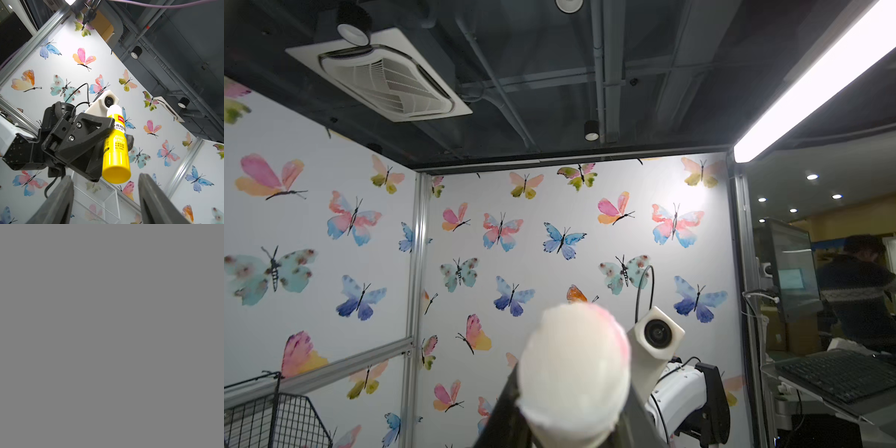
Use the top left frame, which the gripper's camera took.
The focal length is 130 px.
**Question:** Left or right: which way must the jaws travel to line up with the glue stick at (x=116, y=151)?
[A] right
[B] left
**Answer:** A

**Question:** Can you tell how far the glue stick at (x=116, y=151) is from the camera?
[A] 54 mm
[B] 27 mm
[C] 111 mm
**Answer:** C

